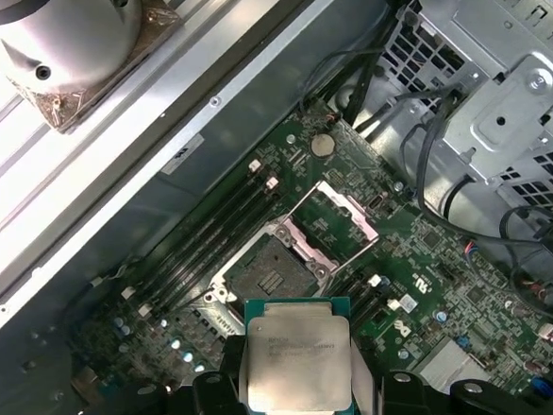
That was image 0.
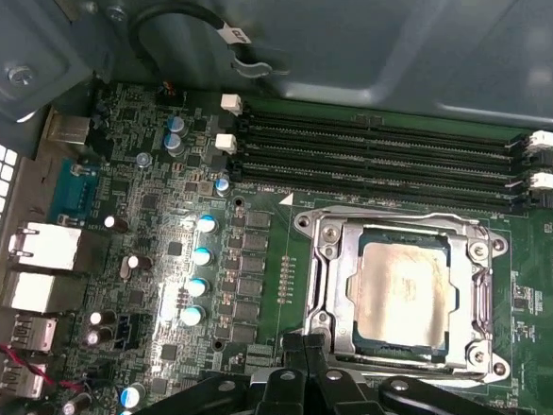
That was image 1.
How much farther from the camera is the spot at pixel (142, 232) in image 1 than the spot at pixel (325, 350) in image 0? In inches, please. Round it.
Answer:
1 inch
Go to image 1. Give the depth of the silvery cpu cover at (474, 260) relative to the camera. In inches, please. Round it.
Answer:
7 inches
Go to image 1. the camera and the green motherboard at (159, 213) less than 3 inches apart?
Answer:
no
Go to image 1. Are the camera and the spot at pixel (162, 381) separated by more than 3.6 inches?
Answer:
yes
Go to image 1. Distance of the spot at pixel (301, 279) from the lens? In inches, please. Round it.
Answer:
7 inches
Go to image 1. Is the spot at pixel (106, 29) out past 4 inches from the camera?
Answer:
yes
